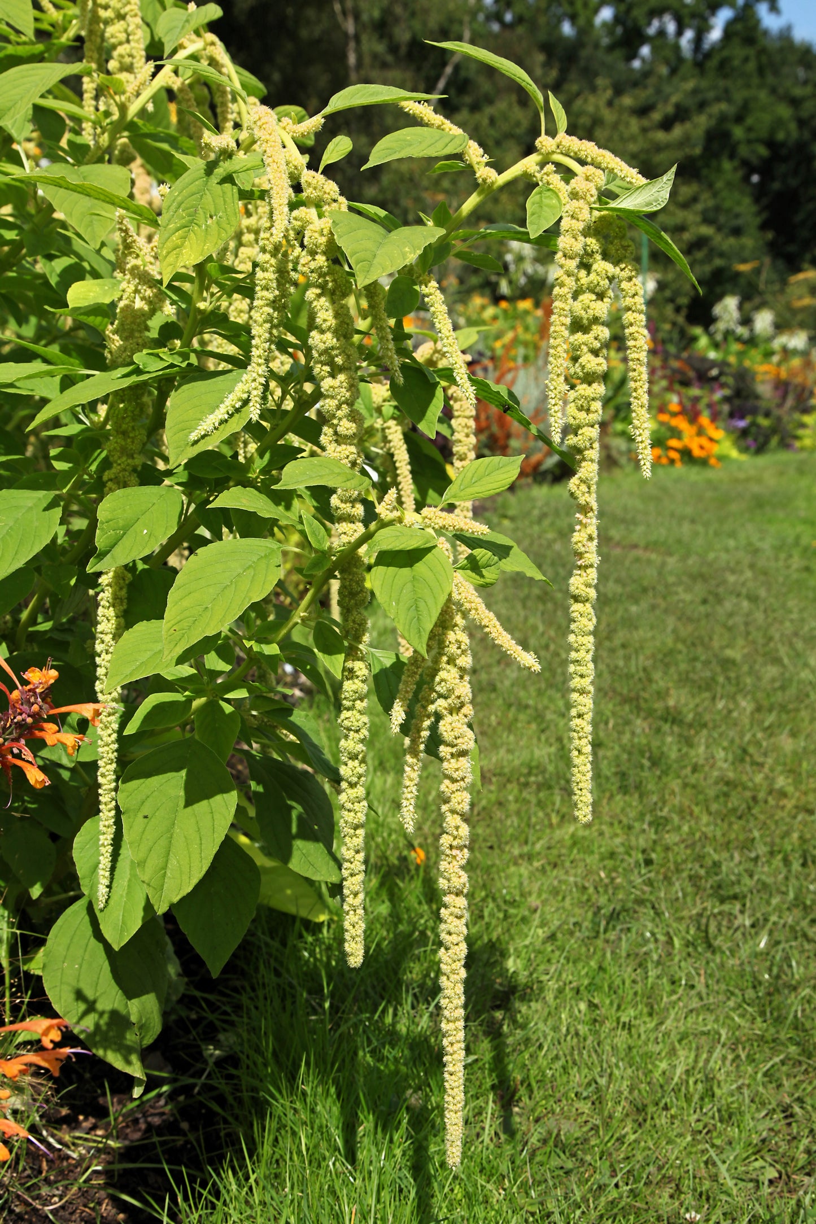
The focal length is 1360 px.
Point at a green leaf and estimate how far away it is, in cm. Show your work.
Pixel: (175, 817)
Edges: (162, 912), (186, 739)
Apparent size = sqrt((186 - 162)^2 + (912 - 739)^2) = 175 px
Physical size: about 13.2 cm
Distance = focal length * physical size / apparent size = 1360 * 13.2 / 175 = 102.6 cm
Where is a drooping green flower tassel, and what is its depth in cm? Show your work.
Pixel: (586, 507)
Edges: (581, 820), (591, 237)
Apparent size = sqrt((591 - 581)^2 + (820 - 237)^2) = 583 px
Physical size: about 39.5 cm
Distance = focal length * physical size / apparent size = 1360 * 39.5 / 583 = 92.1 cm
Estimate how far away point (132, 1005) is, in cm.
118.7
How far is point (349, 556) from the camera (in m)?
0.964
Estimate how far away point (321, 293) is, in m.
0.917
